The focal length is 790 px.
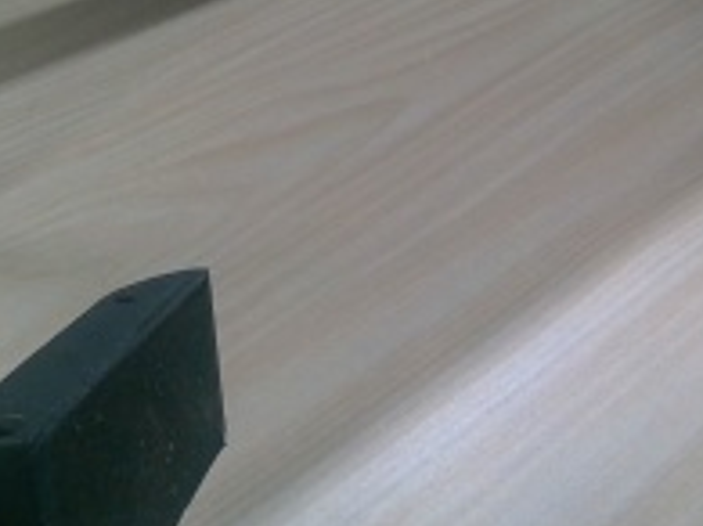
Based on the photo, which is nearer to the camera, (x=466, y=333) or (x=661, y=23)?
(x=466, y=333)

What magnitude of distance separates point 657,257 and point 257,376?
8.3 centimetres

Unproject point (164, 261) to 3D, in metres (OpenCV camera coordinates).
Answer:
(-0.038, 0.000, 0.173)

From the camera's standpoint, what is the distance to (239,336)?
154 mm

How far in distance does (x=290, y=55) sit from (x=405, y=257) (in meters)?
0.093

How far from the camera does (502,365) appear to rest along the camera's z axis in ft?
0.463

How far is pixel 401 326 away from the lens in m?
0.151

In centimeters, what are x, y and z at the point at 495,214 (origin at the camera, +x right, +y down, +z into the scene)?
(3.2, -1.1, 17.1)

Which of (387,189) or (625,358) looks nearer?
(625,358)

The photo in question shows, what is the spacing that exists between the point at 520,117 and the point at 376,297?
0.231 ft

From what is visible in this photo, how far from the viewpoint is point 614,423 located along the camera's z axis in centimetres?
12.9

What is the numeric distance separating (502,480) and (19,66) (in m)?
0.189

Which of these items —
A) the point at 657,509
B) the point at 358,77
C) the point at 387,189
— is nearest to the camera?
the point at 657,509

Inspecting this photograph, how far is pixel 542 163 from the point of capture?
18.2 cm

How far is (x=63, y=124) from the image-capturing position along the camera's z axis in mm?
216

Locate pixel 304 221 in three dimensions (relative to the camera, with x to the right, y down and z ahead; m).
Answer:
(-0.010, -0.009, 0.177)

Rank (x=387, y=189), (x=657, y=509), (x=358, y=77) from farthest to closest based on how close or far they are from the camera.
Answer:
(x=358, y=77)
(x=387, y=189)
(x=657, y=509)

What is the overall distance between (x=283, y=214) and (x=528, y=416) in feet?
0.247

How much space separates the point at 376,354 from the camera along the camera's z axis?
0.481 ft

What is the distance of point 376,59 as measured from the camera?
224 mm

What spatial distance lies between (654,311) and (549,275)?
22 millimetres

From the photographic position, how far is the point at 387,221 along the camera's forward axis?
0.173 meters

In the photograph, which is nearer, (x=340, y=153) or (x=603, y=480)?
(x=603, y=480)
